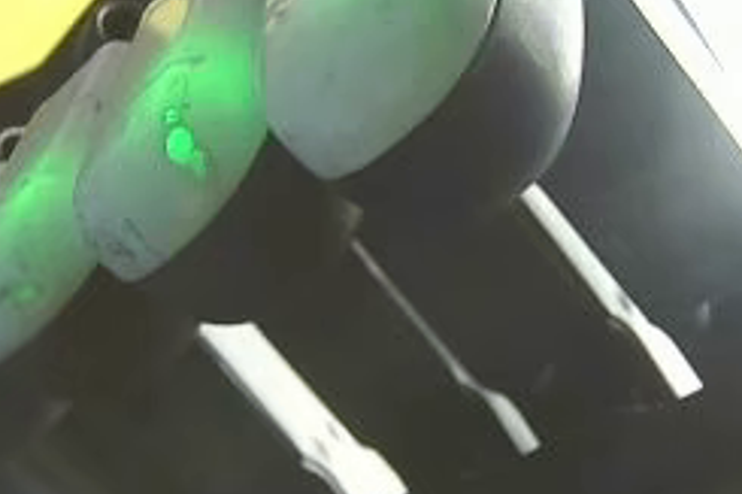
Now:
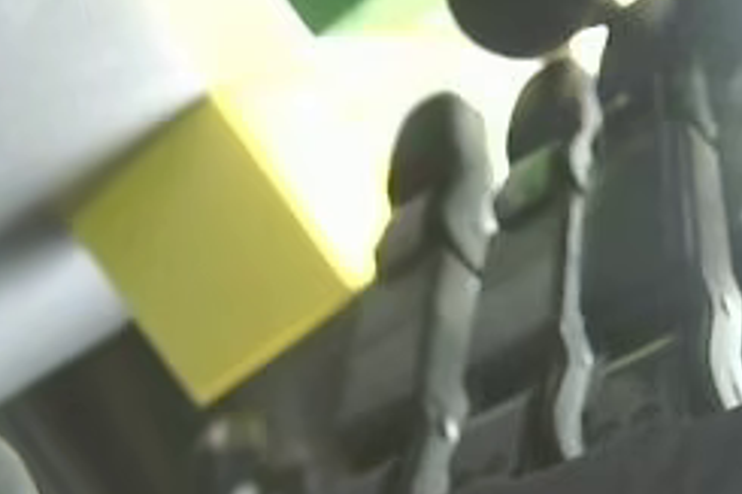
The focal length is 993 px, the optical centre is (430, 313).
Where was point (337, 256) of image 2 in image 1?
out of view
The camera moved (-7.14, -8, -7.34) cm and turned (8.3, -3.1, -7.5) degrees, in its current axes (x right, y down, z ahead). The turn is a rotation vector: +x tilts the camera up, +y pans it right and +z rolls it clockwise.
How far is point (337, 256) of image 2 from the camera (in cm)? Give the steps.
Same point in image 1: out of view, so can't triangulate
Estimated depth: about 42.8 cm
